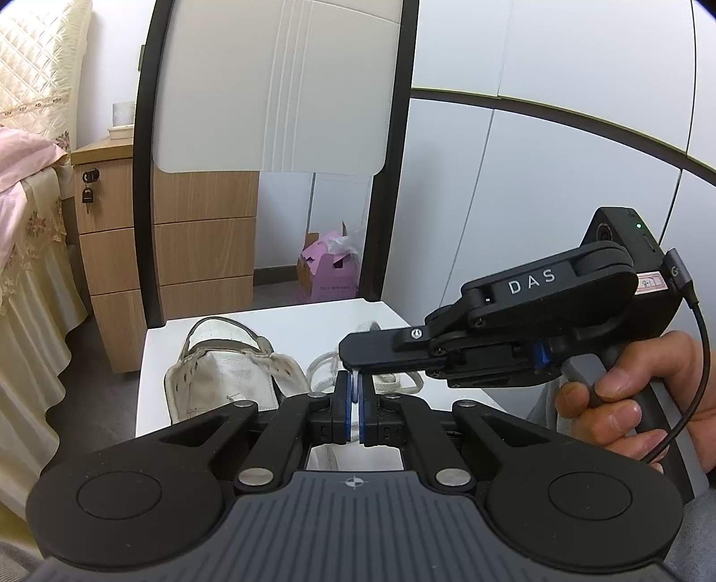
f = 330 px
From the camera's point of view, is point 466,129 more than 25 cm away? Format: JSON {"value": true}
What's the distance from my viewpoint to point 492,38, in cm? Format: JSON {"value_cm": 45.2}
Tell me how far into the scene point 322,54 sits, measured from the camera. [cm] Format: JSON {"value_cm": 33.0}
